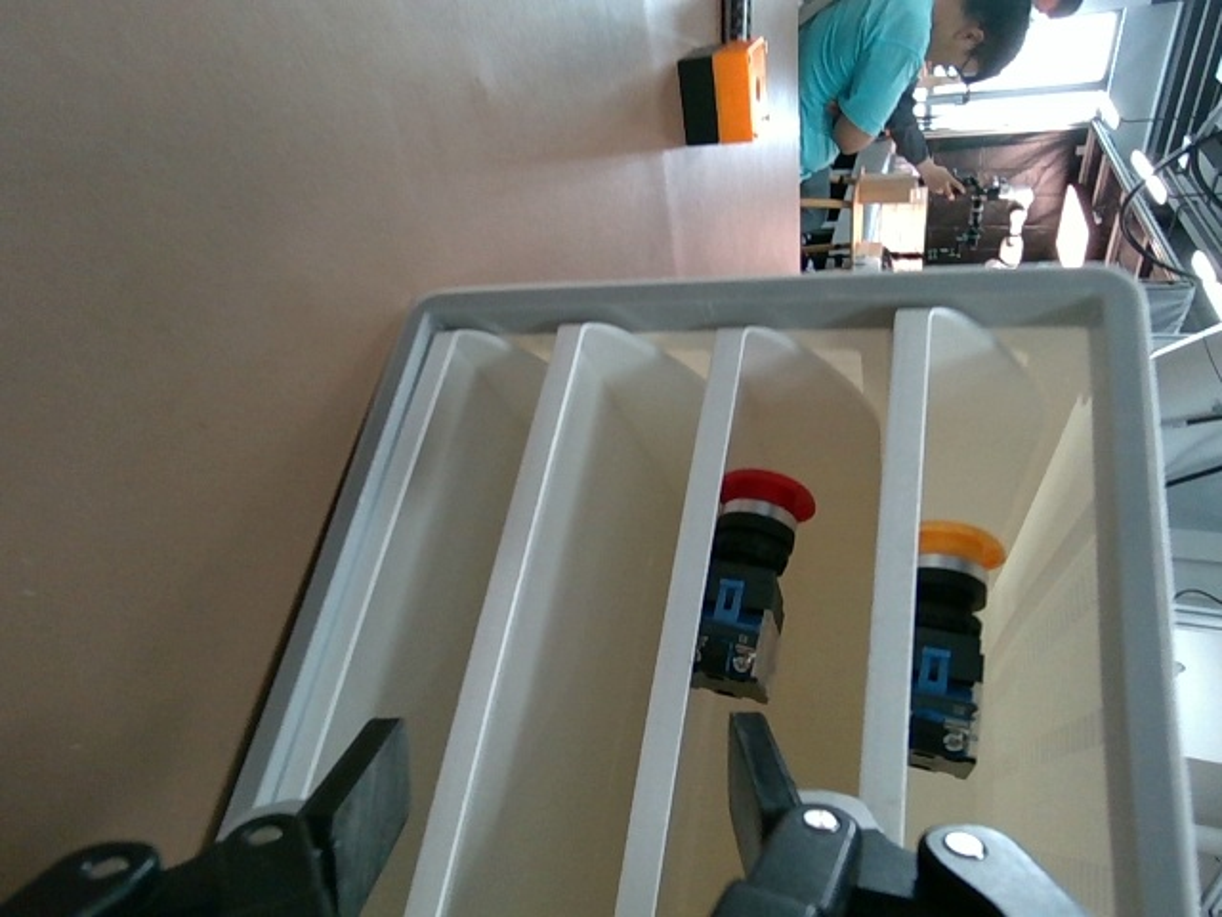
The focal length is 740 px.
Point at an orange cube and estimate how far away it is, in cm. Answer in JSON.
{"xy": [728, 90], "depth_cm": 66.7}
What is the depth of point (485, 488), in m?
0.345
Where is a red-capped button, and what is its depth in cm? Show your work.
Position in the image: (762, 575)
Endpoints: (725, 693), (774, 473)
Size in the image = sqrt((774 - 725)**2 + (693 - 473)**2) = 225 px
Actual size ~ 7.9 cm
Distance = focal length * actual size / size in the image = 740 * 7.9 / 225 = 26.0 cm
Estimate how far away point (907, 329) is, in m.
0.258
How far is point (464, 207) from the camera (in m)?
0.378
